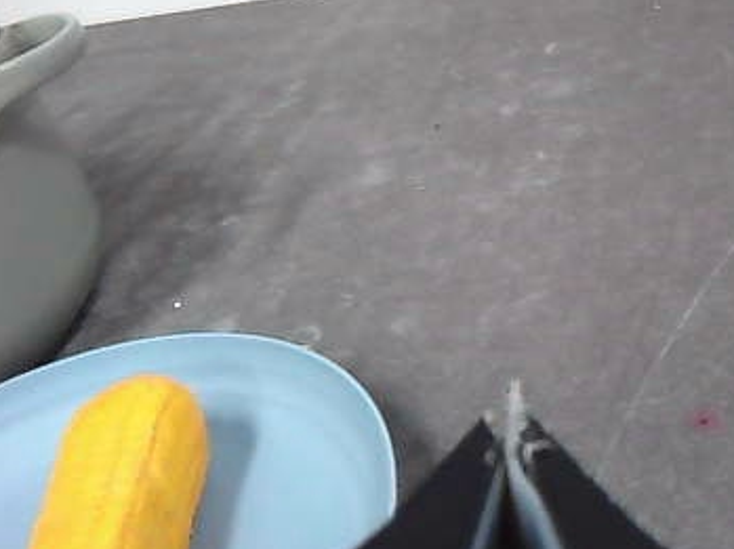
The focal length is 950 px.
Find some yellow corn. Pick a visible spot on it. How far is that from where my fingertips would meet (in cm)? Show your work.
Where the fingertips would meet: pixel (508, 438), depth: about 13.4 cm
Yellow corn: pixel (129, 470), depth: about 26.9 cm
Forward = object depth - fingertip depth = 26.9 - 13.4 = 13.5 cm
Right of the fingertips: about -10.7 cm
Down from the fingertips: about 3.5 cm
Total distance = sqrt(forward^2 + right^2 + down^2) = sqrt(13.5^2 + (-10.7)^2 + 3.5^2) = 17.6 cm
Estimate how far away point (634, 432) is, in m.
0.301
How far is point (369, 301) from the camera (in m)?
0.393
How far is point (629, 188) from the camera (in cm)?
42.9
